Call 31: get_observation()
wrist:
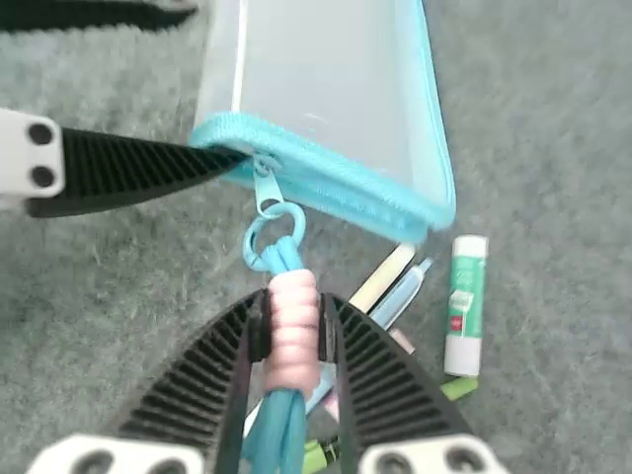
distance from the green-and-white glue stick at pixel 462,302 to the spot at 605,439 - 13 centimeters
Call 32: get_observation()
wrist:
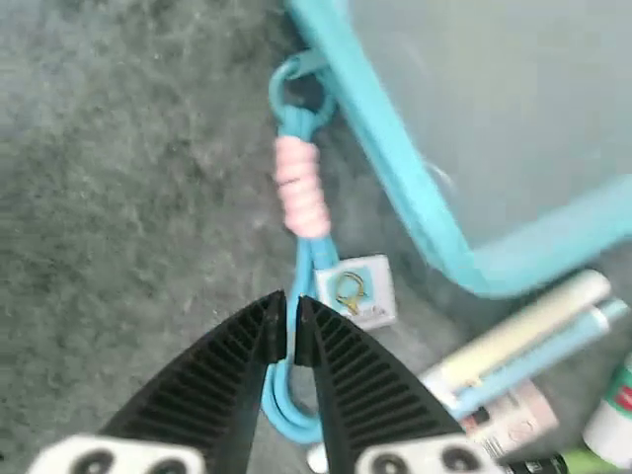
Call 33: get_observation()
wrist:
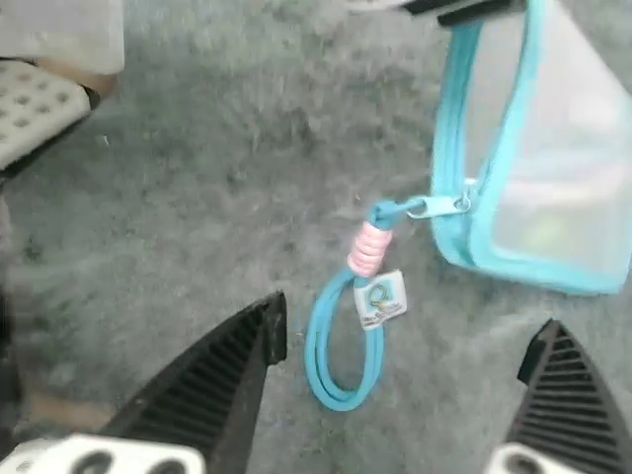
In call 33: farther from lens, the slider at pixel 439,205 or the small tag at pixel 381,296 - the small tag
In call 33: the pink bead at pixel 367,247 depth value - 23 centimeters
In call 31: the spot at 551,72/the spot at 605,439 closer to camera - the spot at 605,439
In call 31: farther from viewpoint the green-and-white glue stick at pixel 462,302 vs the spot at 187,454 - the green-and-white glue stick at pixel 462,302
